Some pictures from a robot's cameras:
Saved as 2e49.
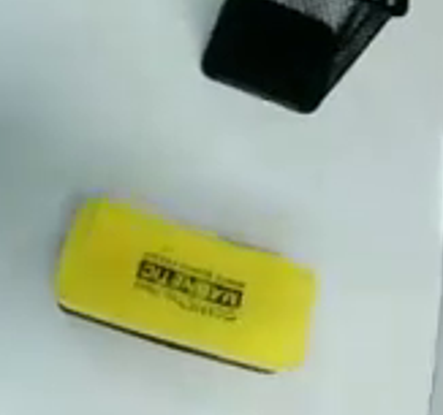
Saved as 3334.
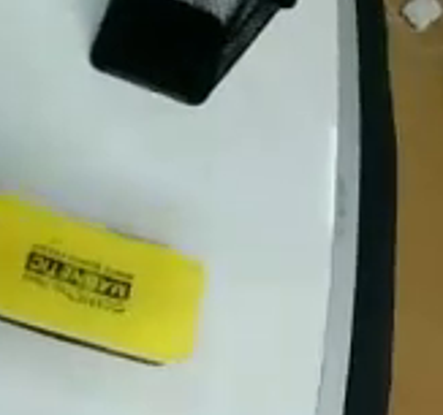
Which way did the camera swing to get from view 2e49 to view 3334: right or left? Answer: right
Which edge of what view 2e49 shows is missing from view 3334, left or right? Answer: left
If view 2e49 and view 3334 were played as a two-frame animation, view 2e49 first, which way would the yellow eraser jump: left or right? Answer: left
